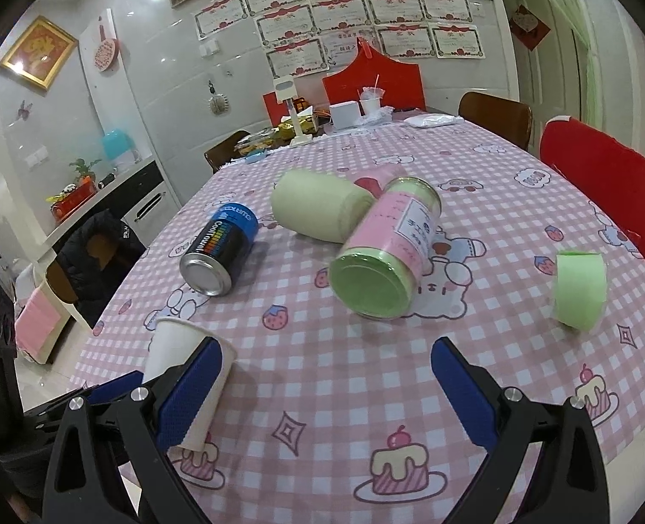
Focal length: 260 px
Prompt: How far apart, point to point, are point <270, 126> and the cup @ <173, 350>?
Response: 134 cm.

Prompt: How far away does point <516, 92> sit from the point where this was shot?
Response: 94 cm.

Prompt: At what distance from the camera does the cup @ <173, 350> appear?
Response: 15 cm.

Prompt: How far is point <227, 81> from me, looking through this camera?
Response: 106 cm.

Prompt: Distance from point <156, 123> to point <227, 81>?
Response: 53 cm.

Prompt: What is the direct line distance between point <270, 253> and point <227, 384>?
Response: 18 cm.

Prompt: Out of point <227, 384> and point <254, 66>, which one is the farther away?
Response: Point <254, 66>.

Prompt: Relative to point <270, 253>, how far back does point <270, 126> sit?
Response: 90 cm.

